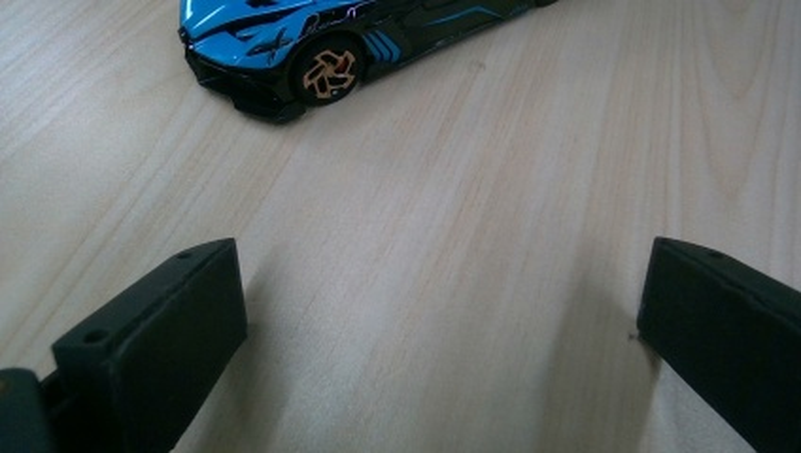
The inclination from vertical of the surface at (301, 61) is 6 deg.
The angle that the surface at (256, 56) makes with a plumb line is 63 deg.
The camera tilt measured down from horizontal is 63 deg.
